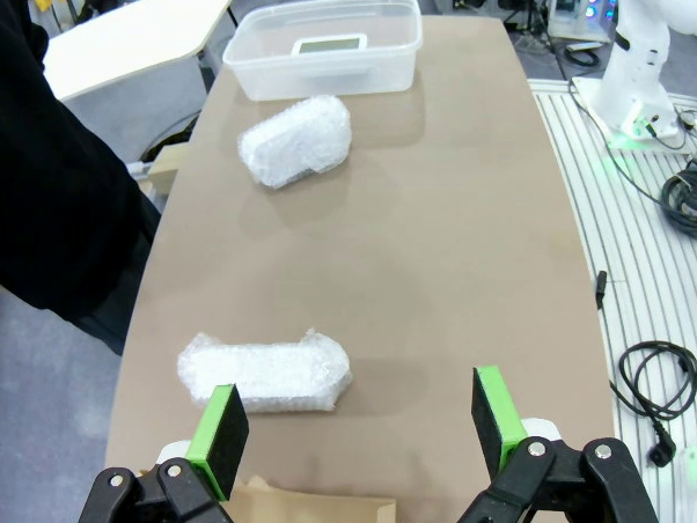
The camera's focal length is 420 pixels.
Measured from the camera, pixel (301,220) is 561 millimeters away.
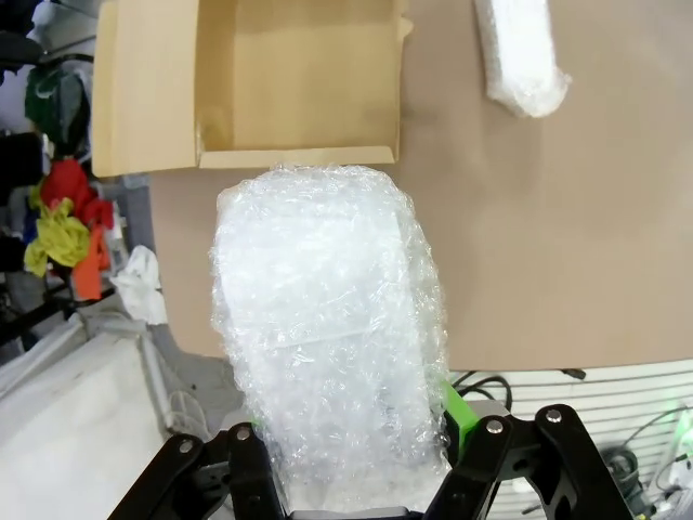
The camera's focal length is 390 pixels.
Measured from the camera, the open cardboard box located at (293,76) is 384 millimeters away.
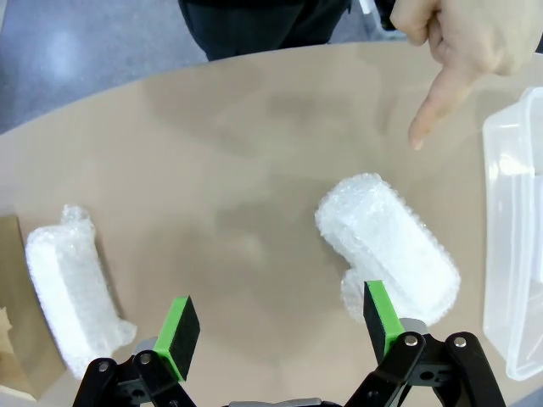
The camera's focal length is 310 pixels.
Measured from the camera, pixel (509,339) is 251 millimeters away.
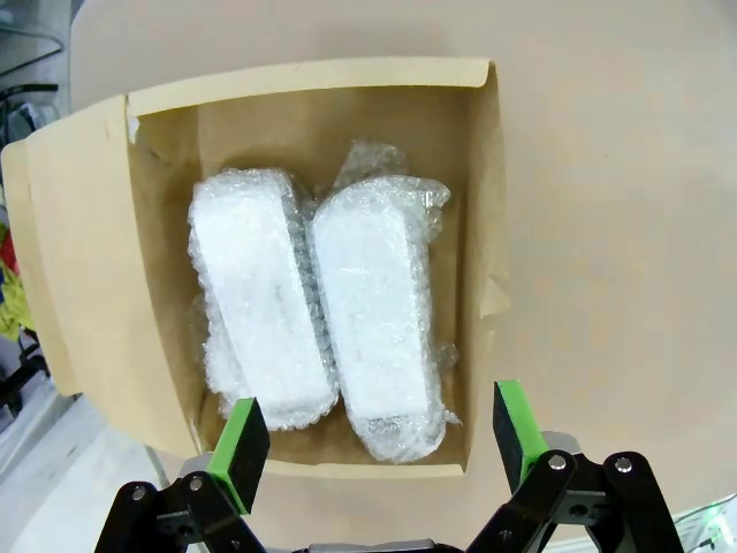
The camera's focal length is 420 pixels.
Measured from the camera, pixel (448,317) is 301 millimeters away.
